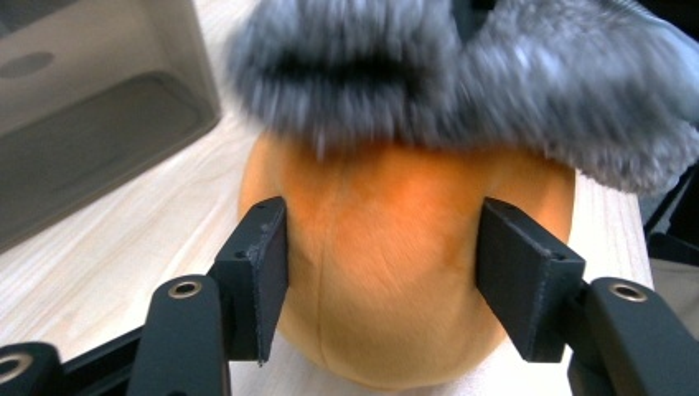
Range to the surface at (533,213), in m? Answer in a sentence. The z-distance from the camera to the surface at (533,213) is 0.10 m.
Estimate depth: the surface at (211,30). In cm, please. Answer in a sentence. The surface at (211,30) sits 36 cm from the camera.
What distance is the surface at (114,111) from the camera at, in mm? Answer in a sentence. The surface at (114,111) has a depth from the camera of 279 mm.
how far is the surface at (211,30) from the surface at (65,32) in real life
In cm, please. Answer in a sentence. The distance from the surface at (65,32) to the surface at (211,30) is 16 cm.
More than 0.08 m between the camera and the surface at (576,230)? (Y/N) Y.
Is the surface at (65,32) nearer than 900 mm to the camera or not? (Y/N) Y.
